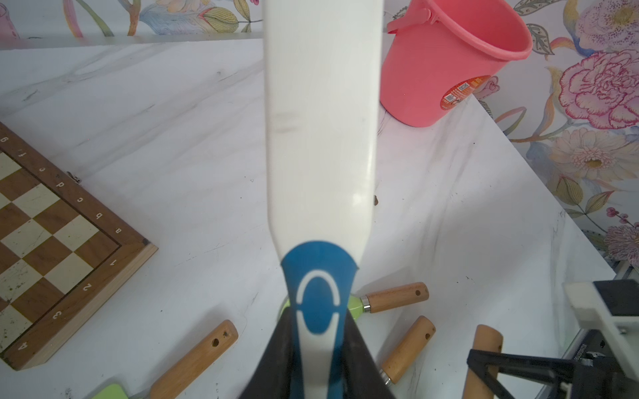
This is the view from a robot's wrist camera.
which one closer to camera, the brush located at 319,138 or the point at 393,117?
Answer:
the brush located at 319,138
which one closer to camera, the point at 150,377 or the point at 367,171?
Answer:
the point at 367,171
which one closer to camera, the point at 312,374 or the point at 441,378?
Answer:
the point at 312,374
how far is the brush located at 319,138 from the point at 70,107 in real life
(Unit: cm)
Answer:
approx. 41.3 centimeters
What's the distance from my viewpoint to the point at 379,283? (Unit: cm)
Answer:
approx. 31.4 centimeters
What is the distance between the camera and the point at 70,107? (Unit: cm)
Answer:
approx. 29.5 centimeters
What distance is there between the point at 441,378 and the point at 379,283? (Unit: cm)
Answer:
approx. 13.1 centimeters
